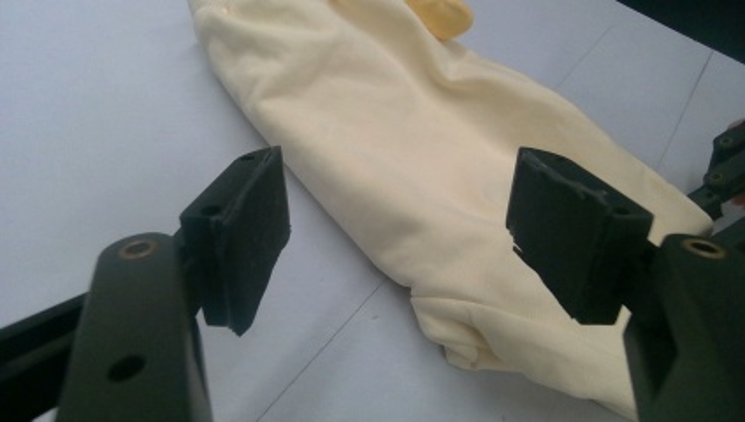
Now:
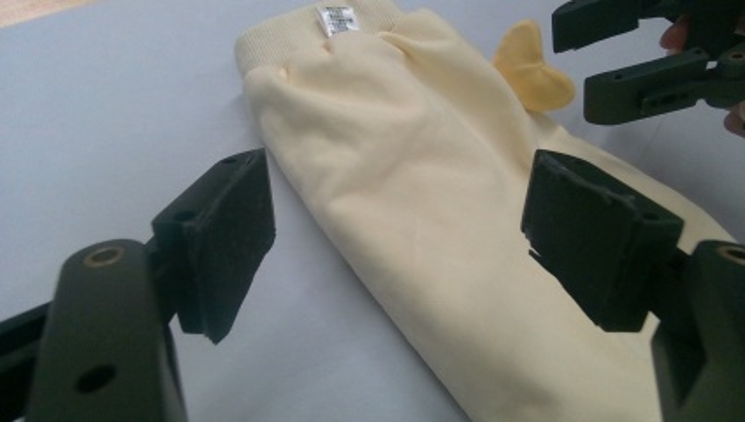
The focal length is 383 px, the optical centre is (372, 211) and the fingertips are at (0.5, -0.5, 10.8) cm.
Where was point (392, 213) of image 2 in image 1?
[311, 111]
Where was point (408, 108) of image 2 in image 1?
[324, 31]
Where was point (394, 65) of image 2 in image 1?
[314, 2]
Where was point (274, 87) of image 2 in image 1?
[217, 19]
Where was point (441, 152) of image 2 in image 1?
[356, 68]
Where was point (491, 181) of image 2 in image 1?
[403, 96]
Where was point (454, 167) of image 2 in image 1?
[367, 81]
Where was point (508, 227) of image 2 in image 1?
[415, 129]
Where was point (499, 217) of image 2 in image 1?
[408, 121]
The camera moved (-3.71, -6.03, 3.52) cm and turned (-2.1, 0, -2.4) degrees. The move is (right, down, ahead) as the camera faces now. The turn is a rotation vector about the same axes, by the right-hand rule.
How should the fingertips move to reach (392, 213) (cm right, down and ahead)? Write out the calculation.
In image 1: (311, 111)
Lens distortion: small
With the camera's turn undone = (311, 111) rotated by (2.1, 0, 2.4) degrees = (315, 93)
Disparity in y = 93 - 213 = -120 px
Pixels from centre = 93 - 211 = -118 px
Depth = (focal length × move down - pixels from centre × move ahead) / disparity = (383 × (-6.03) - (-118) × 3.52) / (-120) = (-2309.49 - (-415.36)) / (-120) = -1894.13 / (-120) = 15.8 cm
Right of the camera = (x - centre x) × depth / focal length = (392 - 372) × 15.8 / 383 = 0.8 cm
Down from the camera = (y - centre y) × depth / focal length = (213 - 211) × 15.8 / 383 = 0.1 cm
Offset = (right, down, depth) - fingertips = (0.8, 0.1, 15.8) - (0.5, -0.5, 10.8) = (0.3, 0.6, 5.0) cm
Is that point where the fingertips would close? no
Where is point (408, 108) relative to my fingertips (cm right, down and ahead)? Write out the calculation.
In image 1: (324, 31)
Lens distortion: small
With the camera's turn undone = (324, 31) rotated by (2.1, 0, 2.4) degrees = (331, 12)
Disparity in y = 12 - 108 = -96 px
Pixels from centre = 12 - 211 = -199 px
Depth = (focal length × move down - pixels from centre × move ahead) / disparity = (383 × (-6.03) - (-199) × 3.52) / (-96) = (-2309.49 - (-700.48)) / (-96) = -1609.01 / (-96) = 16.8 cm
Right of the camera = (x - centre x) × depth / focal length = (408 - 372) × 16.8 / 383 = 1.6 cm
Down from the camera = (y - centre y) × depth / focal length = (108 - 211) × 16.8 / 383 = -4.5 cm
Offset = (right, down, depth) - fingertips = (1.6, -4.5, 16.8) - (0.5, -0.5, 10.8) = (1.1, -4.0, 6.0) cm
Is that point where the fingertips would close? no
